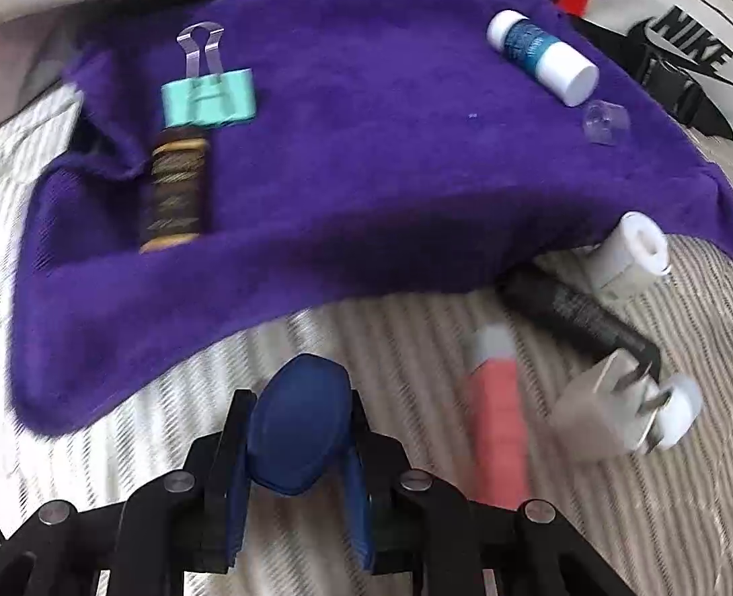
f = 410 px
Relative to the camera, the point at (207,177) sits at a depth of 15.8 cm.
Of the point at (580,551) and the point at (276,454), the camera is farther from the point at (276,454).
Seen from the camera, the point at (30,52) lies further off than the point at (341,389) by about 7.2 cm.
